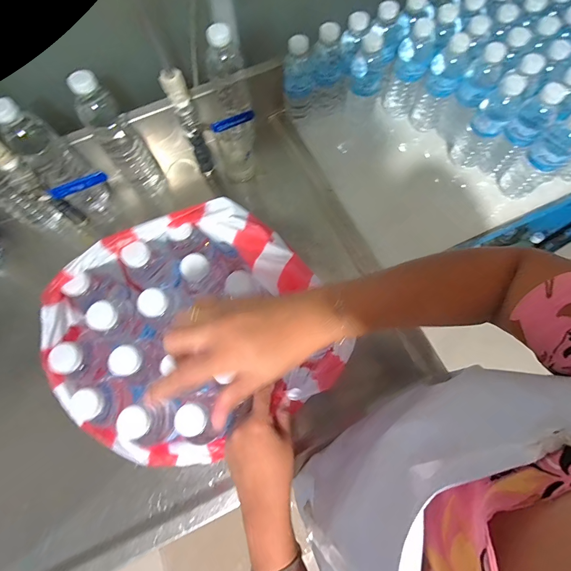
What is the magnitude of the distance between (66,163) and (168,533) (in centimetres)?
56.0

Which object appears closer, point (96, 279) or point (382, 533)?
point (382, 533)

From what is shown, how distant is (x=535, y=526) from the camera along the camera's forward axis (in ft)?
0.548

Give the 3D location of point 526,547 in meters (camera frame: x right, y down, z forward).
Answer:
(0.122, 0.132, 0.164)

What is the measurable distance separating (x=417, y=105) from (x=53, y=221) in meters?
0.738

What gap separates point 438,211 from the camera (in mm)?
635

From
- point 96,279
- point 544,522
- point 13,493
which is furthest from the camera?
point 13,493

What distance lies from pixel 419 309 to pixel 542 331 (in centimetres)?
9.2

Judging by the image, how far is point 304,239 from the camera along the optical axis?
0.569m

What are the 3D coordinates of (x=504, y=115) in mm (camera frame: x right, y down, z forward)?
(363, -282, 538)

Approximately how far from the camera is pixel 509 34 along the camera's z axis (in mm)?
530

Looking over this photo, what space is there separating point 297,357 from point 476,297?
17.5 cm

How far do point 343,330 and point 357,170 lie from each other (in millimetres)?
473

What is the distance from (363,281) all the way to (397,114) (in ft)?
1.874

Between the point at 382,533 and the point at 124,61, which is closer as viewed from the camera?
the point at 382,533

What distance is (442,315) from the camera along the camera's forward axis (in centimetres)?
29.8

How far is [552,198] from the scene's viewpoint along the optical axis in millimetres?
654

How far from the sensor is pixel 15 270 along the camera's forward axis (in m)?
0.635

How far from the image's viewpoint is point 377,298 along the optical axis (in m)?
0.282

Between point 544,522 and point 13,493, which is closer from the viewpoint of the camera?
point 544,522

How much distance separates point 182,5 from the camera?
49.4cm

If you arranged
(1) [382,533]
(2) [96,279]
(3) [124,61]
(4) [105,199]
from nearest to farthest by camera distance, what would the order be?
(1) [382,533] < (2) [96,279] < (3) [124,61] < (4) [105,199]

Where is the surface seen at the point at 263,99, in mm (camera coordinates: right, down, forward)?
(-45, -387, 675)
